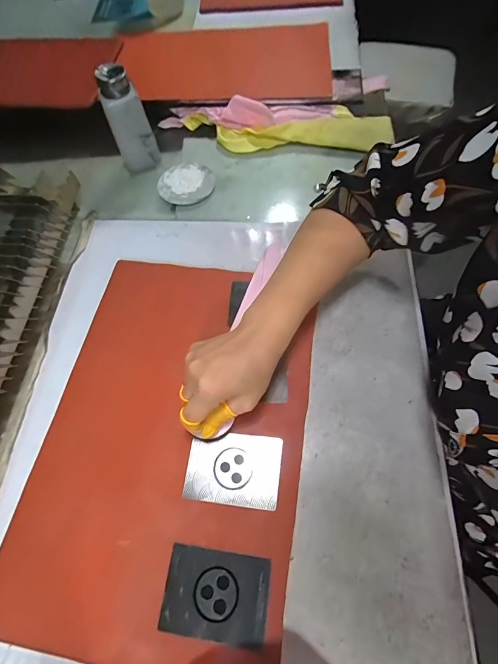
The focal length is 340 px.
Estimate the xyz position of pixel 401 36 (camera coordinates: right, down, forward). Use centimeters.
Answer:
(45.8, -89.0, 102.7)

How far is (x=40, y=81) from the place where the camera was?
74.7 centimetres

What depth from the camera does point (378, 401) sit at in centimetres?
35.7

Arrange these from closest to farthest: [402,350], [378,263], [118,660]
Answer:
[118,660] → [402,350] → [378,263]

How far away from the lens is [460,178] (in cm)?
23.4

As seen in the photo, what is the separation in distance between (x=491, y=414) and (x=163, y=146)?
1.967ft

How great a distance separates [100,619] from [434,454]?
12.99 inches

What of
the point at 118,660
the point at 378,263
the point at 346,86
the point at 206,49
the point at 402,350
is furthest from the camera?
the point at 206,49

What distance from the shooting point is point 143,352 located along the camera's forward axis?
39.5cm

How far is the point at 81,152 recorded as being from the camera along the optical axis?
2.069ft

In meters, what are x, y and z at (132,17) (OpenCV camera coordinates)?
(-0.248, -0.669, 0.725)

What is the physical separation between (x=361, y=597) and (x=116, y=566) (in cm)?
21.3

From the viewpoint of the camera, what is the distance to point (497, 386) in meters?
0.220

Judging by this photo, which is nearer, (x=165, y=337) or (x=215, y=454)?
(x=215, y=454)

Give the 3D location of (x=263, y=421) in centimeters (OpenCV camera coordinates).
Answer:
(1.5, 9.0, 34.3)

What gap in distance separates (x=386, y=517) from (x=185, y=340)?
26.8 cm

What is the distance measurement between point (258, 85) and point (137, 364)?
2.030ft

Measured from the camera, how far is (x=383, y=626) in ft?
0.914

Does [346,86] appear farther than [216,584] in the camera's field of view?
Yes

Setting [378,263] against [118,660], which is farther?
[378,263]

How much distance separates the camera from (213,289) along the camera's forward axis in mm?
417

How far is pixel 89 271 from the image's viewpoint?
0.452 m

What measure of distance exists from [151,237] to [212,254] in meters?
0.092
